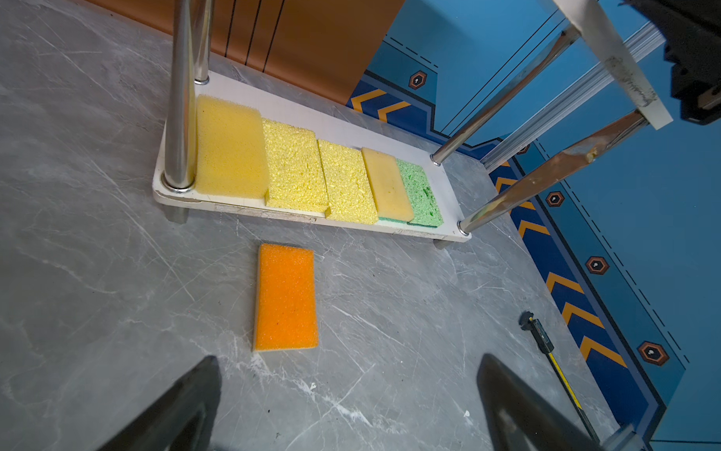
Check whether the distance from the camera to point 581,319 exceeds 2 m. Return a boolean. False
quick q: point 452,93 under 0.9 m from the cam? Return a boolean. True
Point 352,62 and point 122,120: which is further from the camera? Point 352,62
